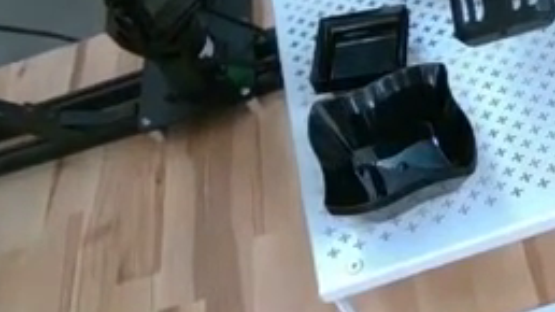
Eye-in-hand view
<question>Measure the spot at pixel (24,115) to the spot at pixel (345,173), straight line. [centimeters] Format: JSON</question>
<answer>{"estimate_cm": 45.6}</answer>
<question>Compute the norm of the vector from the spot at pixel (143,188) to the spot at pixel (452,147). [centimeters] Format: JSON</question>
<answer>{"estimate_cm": 40.4}</answer>
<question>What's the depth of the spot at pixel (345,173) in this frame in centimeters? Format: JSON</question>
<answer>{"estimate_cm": 40.5}</answer>
